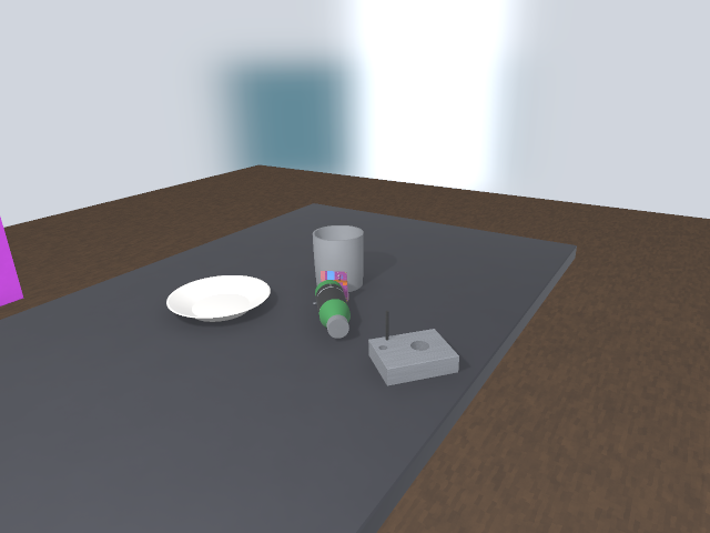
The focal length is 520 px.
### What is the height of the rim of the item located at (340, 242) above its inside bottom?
0.090 metres

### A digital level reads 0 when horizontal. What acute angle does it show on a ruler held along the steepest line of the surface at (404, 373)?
90 deg

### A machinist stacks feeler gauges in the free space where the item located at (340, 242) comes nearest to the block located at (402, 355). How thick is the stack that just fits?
0.200 metres

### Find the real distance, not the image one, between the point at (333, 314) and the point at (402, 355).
0.128 metres

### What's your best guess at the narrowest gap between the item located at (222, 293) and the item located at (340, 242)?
0.086 metres

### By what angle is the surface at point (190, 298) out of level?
28 deg

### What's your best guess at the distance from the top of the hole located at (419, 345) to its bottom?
0.011 metres

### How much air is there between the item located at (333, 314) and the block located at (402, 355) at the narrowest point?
0.044 metres

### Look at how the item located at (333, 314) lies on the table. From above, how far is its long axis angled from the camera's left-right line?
81 deg

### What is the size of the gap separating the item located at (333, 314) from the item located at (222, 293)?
0.072 metres

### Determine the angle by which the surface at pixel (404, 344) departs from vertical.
89 deg

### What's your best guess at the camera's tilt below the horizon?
22 deg

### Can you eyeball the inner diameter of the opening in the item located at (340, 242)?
0.080 metres

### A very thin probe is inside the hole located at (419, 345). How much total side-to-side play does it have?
0.025 metres

